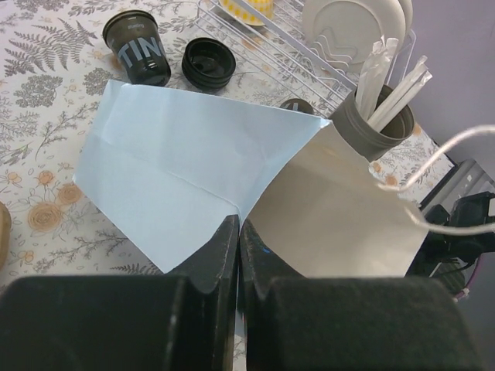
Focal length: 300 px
### Width of the black lid at (209, 62) please. (in millimetres)
87 millimeters

### Say the depth of the grey cylindrical holder at (370, 143). (in millimetres)
436 millimeters

### What's the as-the-crow-flies distance from the cup at (131, 35) to the black lid at (209, 62), in millimetres?
136 millimeters

